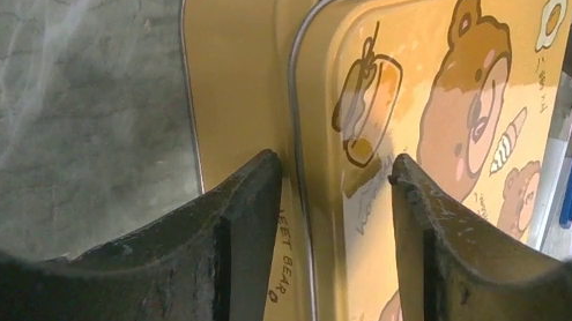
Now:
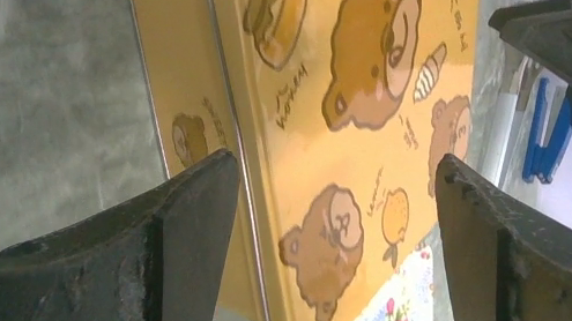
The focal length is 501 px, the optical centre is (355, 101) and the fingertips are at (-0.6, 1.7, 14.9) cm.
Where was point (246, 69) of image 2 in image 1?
[331, 172]
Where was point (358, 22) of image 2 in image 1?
[449, 98]
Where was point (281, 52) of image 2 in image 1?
[369, 146]
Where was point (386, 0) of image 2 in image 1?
[478, 69]
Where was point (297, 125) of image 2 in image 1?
[376, 226]
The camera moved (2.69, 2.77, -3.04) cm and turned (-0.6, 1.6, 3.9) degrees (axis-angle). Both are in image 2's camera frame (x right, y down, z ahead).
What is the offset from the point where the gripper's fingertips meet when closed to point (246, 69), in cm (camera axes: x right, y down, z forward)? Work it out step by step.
Match in image 1: (331, 172)
Lens distortion: small
Corrected for the turn = (331, 172) rotated by (0.6, -1.6, -3.9) degrees = (322, 169)
Parallax in y = 169 − 69 = 100 px
Pixels from centre = 169 − 101 = 68 px
Depth = (focal length × move down − pixels from centre × move ahead) ÷ parallax = (501 × 2.77 − 68 × (-3.04)) ÷ 100 = (1387.77 − (-206.72)) ÷ 100 = 1594.49 ÷ 100 = 15.9 cm
Right of the camera = (x − centre x) × depth ÷ focal length = (246 − 355) × 15.9 ÷ 501 = -3.5 cm
Down from the camera = (y − centre y) × depth ÷ focal length = (69 − 101) × 15.9 ÷ 501 = -1.0 cm
Offset = (right, down, depth) − fingertips = (-3.5, -1.0, 15.9) − (-0.6, 1.7, 14.9) = (-2.9, -2.7, 1.0) cm
Between the fingers? no
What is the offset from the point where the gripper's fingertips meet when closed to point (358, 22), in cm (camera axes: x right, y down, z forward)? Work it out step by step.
Match in image 1: (449, 98)
Lens distortion: small
Corrected for the turn = (449, 98) rotated by (0.6, -1.6, -3.9) degrees = (434, 87)
Parallax in x = 434 − 358 = 76 px
Pixels from centre = 434 − 355 = 79 px
Depth = (focal length × move right − pixels from centre × move ahead) ÷ parallax = (501 × 2.69 − 79 × (-3.04)) ÷ 76 = (1347.69 − (-240.16)) ÷ 76 = 1587.85 ÷ 76 = 20.9 cm
Right of the camera = (x − centre x) × depth ÷ focal length = (358 − 355) × 20.9 ÷ 501 = 0.1 cm
Down from the camera = (y − centre y) × depth ÷ focal length = (22 − 101) × 20.9 ÷ 501 = -3.3 cm
Offset = (right, down, depth) − fingertips = (0.1, -3.3, 20.9) − (-0.6, 1.7, 14.9) = (0.7, -5.0, 6.0) cm
Between the fingers? no
